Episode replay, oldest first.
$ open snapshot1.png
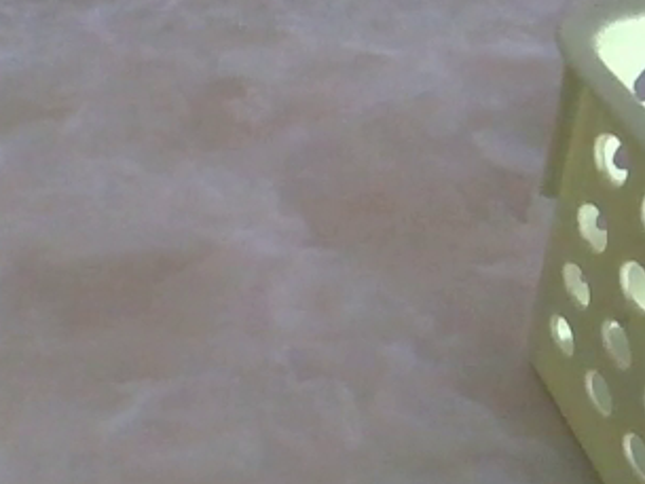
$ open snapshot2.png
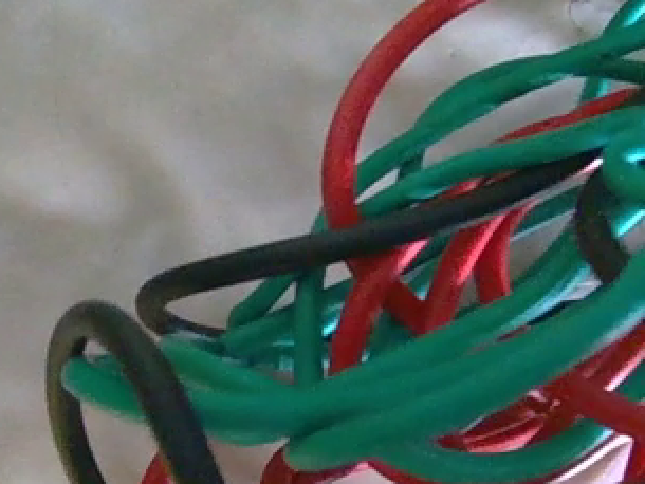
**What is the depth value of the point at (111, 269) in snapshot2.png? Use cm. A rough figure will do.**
Approximately 10cm.

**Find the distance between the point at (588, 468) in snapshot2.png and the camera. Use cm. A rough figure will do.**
Depth: 12cm.

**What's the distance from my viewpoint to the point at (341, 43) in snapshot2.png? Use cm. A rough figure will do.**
12cm.

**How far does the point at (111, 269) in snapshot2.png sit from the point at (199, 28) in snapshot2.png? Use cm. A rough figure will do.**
Looks like 3cm.

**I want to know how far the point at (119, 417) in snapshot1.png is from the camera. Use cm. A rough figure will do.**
It's roughly 18cm from the lens.

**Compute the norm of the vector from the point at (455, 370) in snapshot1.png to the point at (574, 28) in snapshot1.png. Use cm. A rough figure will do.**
About 8cm.

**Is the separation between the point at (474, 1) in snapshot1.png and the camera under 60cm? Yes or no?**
Yes.

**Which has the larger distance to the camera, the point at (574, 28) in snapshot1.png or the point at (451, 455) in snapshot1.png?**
My answer is the point at (451, 455) in snapshot1.png.

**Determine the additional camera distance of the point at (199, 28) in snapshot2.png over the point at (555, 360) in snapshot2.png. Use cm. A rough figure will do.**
Approximately 4cm.

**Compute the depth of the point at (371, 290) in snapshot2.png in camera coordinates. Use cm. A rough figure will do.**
The depth is 9cm.

